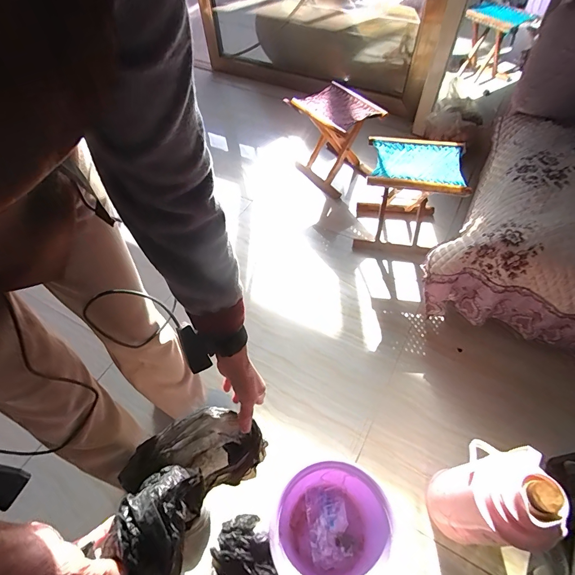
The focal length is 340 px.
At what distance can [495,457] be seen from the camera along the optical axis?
2.285ft

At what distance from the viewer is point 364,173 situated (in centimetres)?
162.7

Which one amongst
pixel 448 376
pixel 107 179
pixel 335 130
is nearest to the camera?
pixel 107 179

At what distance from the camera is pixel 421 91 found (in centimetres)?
174.5

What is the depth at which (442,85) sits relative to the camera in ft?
5.607

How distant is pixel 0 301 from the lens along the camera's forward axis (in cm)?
46.3

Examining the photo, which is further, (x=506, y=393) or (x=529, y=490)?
(x=506, y=393)

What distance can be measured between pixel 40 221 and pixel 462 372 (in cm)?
111.4

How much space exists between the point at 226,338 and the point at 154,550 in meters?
0.242

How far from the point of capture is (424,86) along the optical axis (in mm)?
1744

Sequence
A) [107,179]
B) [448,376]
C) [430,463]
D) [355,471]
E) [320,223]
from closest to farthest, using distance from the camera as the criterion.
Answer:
[107,179]
[355,471]
[430,463]
[448,376]
[320,223]

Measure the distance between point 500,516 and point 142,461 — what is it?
66.1 cm

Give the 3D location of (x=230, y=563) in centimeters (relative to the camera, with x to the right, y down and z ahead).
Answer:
(-12.8, 62.3, 77.8)

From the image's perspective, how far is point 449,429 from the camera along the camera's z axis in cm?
97.4

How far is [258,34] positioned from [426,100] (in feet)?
3.631

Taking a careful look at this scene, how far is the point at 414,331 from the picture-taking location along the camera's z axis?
3.793 ft

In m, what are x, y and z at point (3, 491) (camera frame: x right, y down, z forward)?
(-0.269, 0.193, 0.326)

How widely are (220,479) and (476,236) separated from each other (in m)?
0.895

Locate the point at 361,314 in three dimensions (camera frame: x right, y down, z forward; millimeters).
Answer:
(259, 95, 1206)

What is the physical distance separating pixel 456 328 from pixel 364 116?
88.7 cm

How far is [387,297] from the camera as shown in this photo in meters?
1.237

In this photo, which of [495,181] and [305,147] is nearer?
[495,181]
